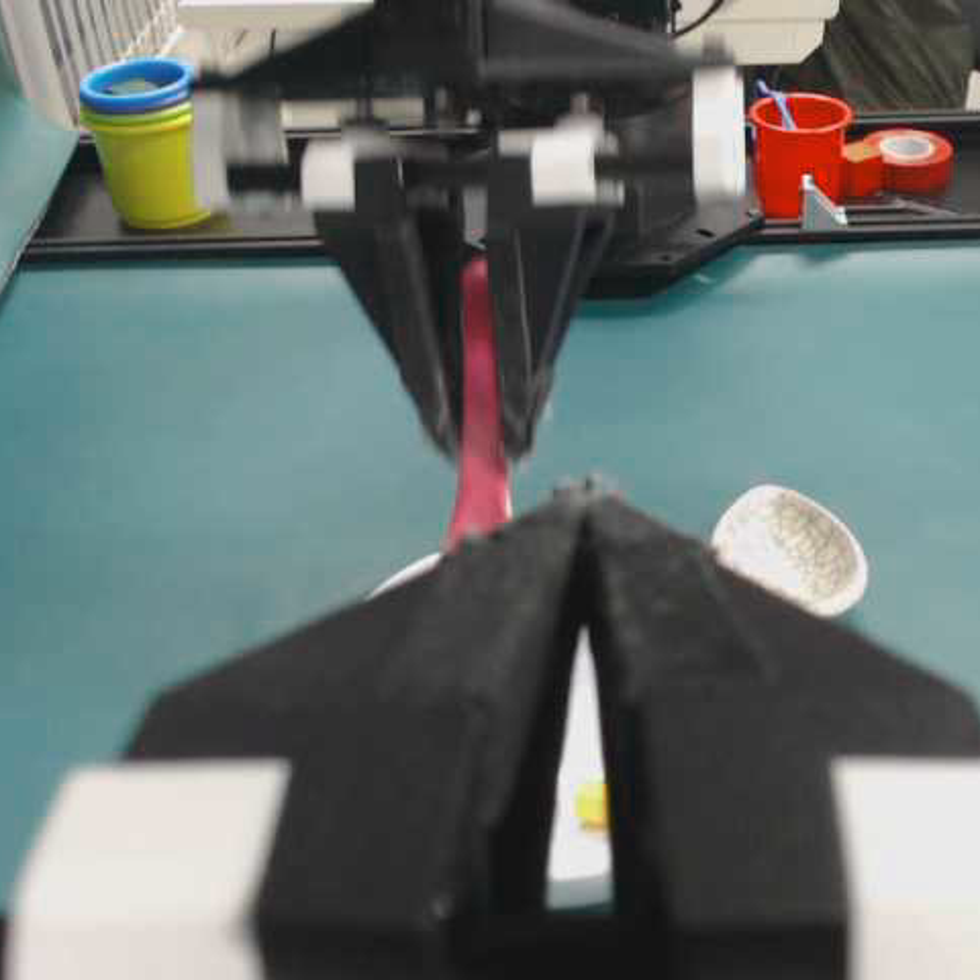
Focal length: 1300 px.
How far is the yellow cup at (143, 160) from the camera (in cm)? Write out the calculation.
Actual size ≈ 7.4 cm
Edges: (136, 114), (155, 227)
Size in pixels = sqrt((155 - 136)^2 + (227 - 114)^2) = 115 px
Depth = focal length * actual size / size in pixels = 1300 * 7.4 / 115 = 83.7 cm
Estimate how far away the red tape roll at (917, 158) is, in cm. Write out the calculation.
Actual size ≈ 4.6 cm
Edges: (885, 161), (952, 161)
Size in pixels = 952 - 885 = 67 px
Depth = focal length * actual size / size in pixels = 1300 * 4.6 / 67 = 89.3 cm
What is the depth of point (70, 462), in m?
0.653
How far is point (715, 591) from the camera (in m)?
0.084
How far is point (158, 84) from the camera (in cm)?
86.4
